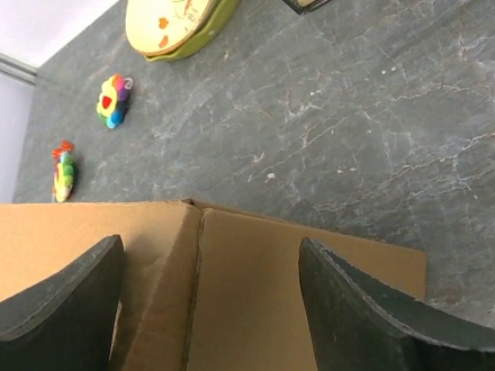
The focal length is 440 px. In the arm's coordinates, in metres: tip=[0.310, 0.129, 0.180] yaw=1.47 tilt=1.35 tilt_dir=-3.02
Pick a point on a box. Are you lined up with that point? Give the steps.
Box: pixel (212, 329)
Going straight down, the gripper lands at: (212, 246)
Error right in the picture: about -0.001 m
Error up in the picture: about -0.027 m
Picture right, in the arm's axes = (cos(yaw), sin(yaw)) = (cos(1.47), sin(1.47)) = (0.101, 0.995)
Picture up, in the arm's axes = (-sin(yaw), cos(yaw)) = (-0.995, 0.101)
Move = error right * picture right + error up * picture up = -0.001 * (0.101, 0.995) + (-0.027) * (-0.995, 0.101) = (0.027, -0.004) m
Goal = tip + move = (0.310, 0.129) + (0.027, -0.004) = (0.337, 0.125) m
Length of the move = sqrt(0.027^2 + (-0.004)^2) = 0.027 m
Lined up (within 0.02 m)? 0.027 >= 0.02, so no
